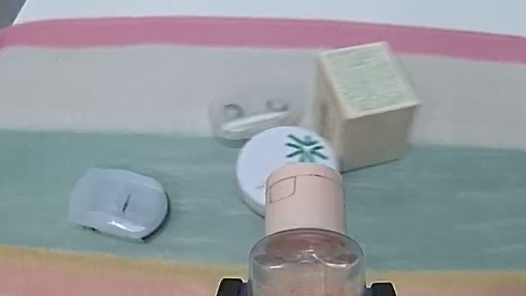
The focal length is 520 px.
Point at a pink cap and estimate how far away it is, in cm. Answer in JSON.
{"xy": [302, 196], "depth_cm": 12.3}
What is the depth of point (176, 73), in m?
0.342
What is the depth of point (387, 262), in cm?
26.7
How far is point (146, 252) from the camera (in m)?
0.267
